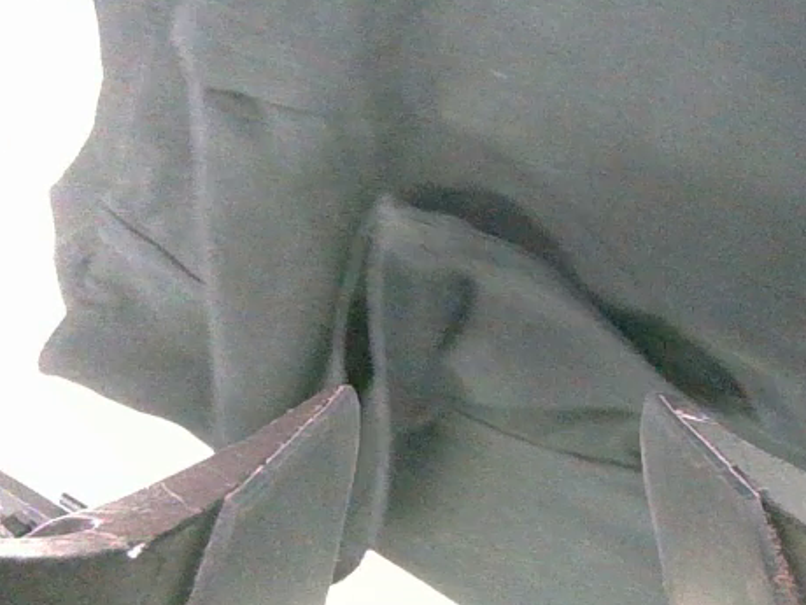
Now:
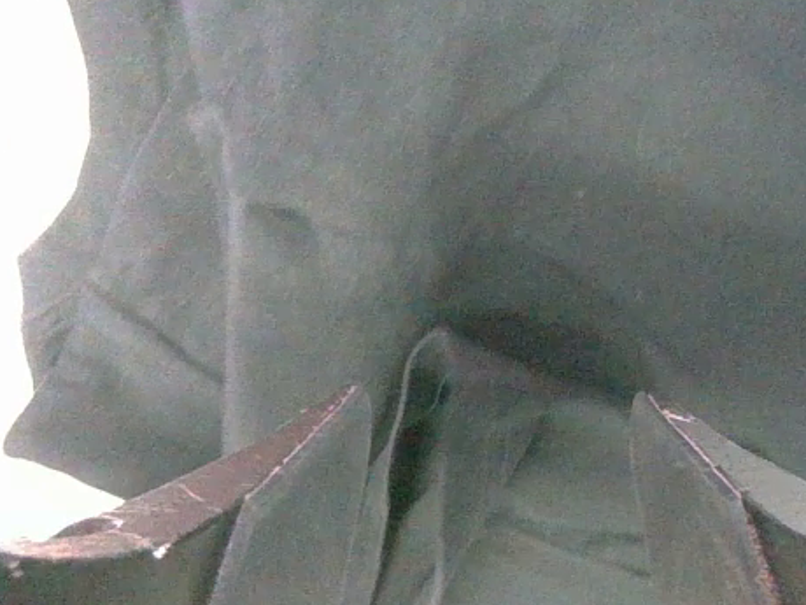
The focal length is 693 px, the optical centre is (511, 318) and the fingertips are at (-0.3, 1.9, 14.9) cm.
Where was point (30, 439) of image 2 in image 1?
[61, 357]
